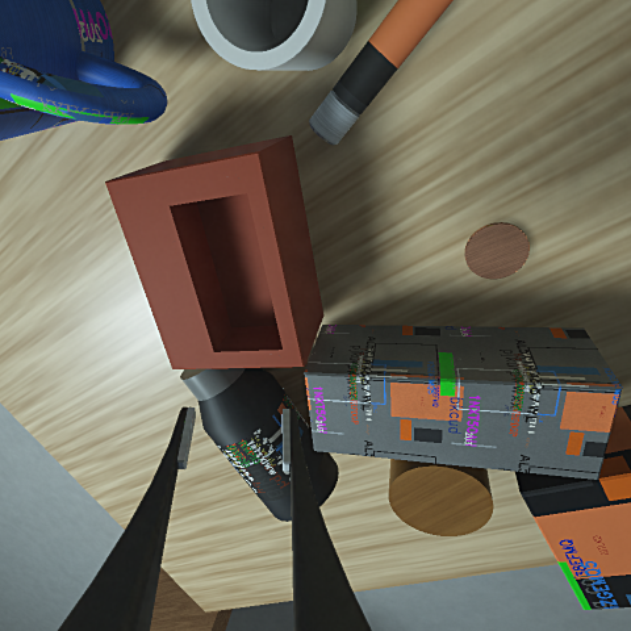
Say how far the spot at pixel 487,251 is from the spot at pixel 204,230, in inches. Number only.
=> 4.4
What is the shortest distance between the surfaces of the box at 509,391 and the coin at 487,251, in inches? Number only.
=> 0.9
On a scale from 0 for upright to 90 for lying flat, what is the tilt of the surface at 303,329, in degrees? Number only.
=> 1
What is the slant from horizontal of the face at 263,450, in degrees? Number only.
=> 27
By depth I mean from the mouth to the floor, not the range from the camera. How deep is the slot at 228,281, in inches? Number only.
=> 0.8
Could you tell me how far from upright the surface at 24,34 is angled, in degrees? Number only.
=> 3
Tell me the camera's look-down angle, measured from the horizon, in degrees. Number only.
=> 60
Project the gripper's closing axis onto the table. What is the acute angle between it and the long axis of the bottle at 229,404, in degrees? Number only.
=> 54
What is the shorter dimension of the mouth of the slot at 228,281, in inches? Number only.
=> 1.2
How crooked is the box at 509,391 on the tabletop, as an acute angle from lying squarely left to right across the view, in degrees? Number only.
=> 5
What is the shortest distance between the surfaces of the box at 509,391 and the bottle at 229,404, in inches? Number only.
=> 0.4
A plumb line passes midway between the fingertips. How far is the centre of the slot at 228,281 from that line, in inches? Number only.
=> 1.2
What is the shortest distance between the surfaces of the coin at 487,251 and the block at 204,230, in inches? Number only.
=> 2.4
